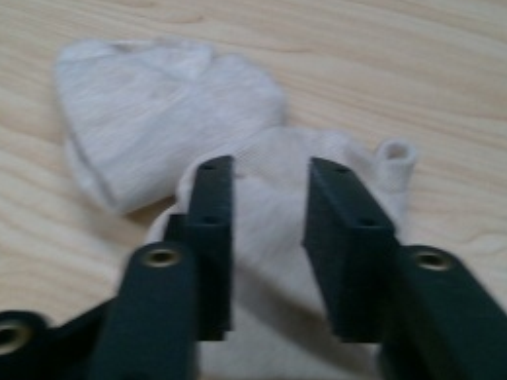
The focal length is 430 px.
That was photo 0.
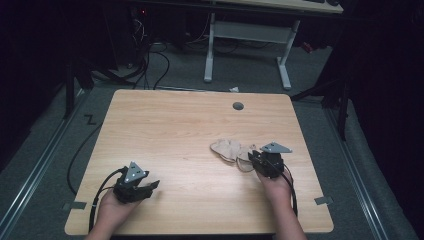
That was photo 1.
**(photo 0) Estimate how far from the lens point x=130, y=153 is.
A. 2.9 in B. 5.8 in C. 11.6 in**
B

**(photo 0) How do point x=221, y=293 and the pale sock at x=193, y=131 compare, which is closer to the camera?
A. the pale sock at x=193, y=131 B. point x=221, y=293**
B

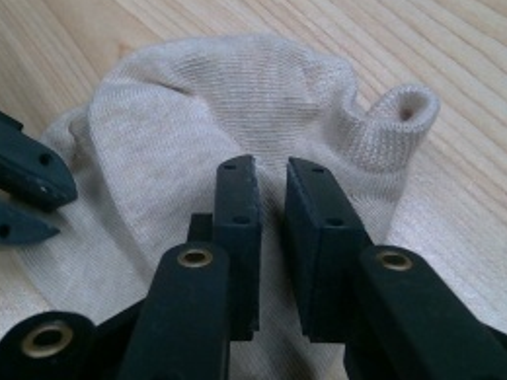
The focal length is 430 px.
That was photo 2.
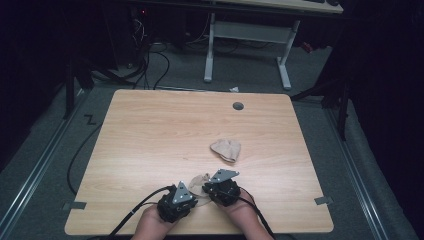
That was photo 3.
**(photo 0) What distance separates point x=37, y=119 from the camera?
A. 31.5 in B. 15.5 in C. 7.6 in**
C

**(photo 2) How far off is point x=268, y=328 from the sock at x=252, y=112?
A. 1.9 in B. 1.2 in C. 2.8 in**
A

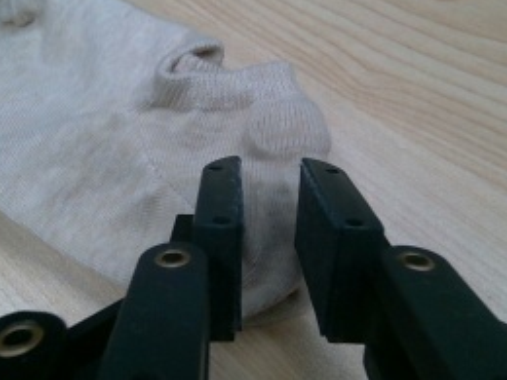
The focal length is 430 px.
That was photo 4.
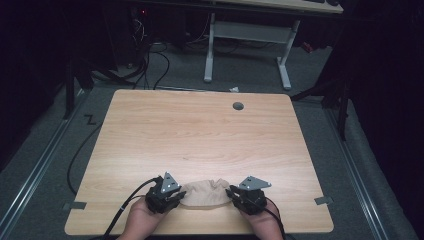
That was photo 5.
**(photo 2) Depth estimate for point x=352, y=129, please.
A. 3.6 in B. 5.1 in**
A

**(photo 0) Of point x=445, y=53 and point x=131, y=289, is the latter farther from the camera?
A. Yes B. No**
B

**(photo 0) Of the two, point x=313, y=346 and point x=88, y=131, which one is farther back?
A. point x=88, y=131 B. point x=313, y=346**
A

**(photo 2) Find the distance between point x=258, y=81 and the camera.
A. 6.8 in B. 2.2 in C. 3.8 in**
C

